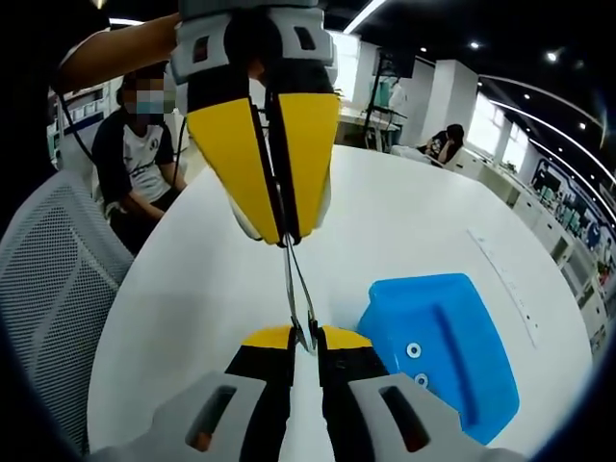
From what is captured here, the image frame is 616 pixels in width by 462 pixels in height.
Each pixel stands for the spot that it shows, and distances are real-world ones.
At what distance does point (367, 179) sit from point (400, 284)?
1.125 ft

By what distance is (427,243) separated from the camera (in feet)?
0.94

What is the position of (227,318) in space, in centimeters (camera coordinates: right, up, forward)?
(-7.5, -7.5, 16.3)

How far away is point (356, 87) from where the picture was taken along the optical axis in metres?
3.11

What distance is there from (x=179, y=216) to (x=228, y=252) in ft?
0.40

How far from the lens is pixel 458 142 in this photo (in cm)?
153.5

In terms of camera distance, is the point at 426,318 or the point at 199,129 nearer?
the point at 199,129

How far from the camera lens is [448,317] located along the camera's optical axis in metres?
0.17

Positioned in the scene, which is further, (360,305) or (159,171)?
(159,171)

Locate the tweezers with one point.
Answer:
[296, 290]

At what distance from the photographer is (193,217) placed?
0.877 feet

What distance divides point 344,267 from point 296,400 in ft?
0.50

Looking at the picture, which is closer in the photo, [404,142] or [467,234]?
[467,234]

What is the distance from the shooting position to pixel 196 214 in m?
0.27

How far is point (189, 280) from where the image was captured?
0.18 metres

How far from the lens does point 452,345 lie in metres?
0.15

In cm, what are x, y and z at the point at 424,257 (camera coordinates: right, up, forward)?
(16.6, -3.2, 26.0)

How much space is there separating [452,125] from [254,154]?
235.0 cm
